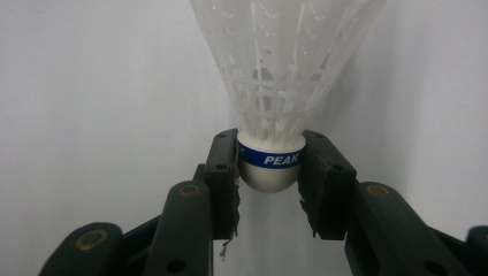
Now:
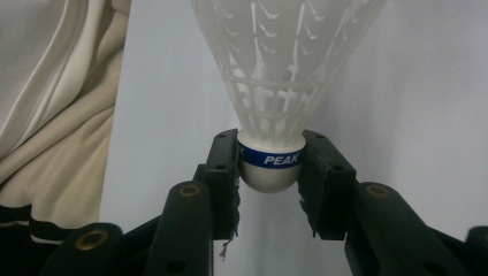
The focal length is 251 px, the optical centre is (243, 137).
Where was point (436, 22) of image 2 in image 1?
out of view
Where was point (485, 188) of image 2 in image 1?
[417, 43]
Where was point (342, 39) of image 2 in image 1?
on the gripper
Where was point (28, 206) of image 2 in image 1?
out of view
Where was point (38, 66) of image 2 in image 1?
out of view
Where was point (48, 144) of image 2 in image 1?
out of view
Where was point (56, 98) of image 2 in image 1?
out of view
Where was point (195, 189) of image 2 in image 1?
on the gripper
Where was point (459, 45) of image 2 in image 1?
out of view
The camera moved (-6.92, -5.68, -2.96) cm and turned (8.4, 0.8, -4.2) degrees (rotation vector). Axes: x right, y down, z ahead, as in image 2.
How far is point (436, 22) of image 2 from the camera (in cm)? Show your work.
In image 1: out of view, so can't triangulate
Depth: about 17.0 cm
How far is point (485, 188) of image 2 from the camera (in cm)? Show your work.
In image 1: (417, 43)
Lens distortion: small
With the camera's turn undone = (417, 43) rotated by (-8.4, -0.8, 4.2) degrees = (410, 96)
Shift in y = 96 - 188 = -92 px
Pixels from centre = 96 - 137 = -41 px
Depth = (focal length * move down - pixels from centre * move ahead) / shift = (251 * (-5.68) - (-41) * (-2.96)) / (-92) = (-1425.68 - 121.36) / (-92) = -1547.04 / (-92) = 16.8 cm
